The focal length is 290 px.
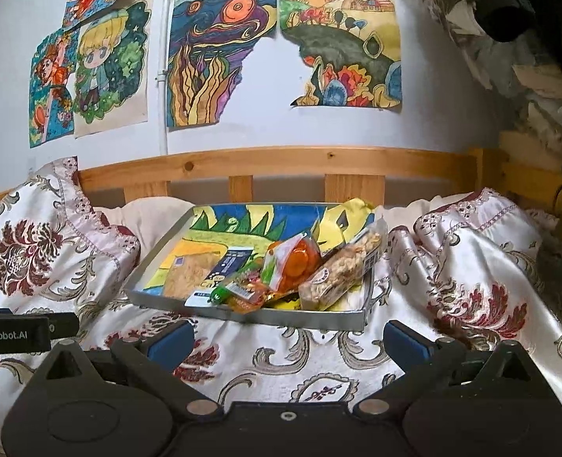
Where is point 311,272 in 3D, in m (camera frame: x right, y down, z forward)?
(0.034, 0.051, 0.334)

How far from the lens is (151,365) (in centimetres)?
6.9

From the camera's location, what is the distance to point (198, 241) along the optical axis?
53.2 cm

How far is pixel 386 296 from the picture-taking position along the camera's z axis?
0.351 meters

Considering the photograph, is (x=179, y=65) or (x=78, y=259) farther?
(x=179, y=65)

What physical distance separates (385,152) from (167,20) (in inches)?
23.67

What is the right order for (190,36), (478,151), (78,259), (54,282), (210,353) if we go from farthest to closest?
1. (190,36)
2. (478,151)
3. (78,259)
4. (54,282)
5. (210,353)

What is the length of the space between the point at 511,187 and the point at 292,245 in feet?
1.490

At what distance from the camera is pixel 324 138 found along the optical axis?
597mm

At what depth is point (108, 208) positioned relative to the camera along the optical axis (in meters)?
0.624

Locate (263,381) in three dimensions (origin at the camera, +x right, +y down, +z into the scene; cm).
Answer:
(-1.7, 14.5, 25.3)

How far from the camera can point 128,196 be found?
0.611 meters

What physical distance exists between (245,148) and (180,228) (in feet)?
0.662

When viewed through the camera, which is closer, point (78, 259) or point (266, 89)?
point (78, 259)

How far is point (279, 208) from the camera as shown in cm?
54.3

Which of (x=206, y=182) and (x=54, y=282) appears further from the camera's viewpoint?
(x=206, y=182)

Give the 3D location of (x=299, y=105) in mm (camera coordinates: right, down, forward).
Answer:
(37, -261, 585)

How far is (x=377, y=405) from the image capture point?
0.052 m

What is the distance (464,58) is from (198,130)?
0.606m

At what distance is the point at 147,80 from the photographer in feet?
1.940

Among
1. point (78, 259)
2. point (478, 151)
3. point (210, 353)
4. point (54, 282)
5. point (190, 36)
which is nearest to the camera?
point (210, 353)

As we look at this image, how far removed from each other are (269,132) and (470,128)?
1.505 ft

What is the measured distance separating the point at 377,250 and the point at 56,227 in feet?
1.906
